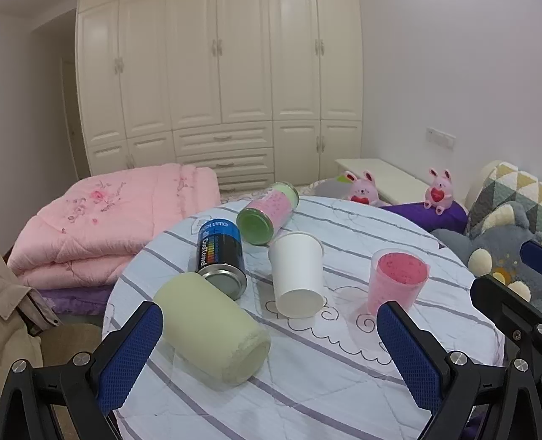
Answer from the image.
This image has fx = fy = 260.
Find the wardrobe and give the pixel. (219,61)
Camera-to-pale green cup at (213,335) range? 19.1 cm
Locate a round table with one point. (316,394)
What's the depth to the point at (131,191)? 110.9 cm
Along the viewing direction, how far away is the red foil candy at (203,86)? red foil candy not visible
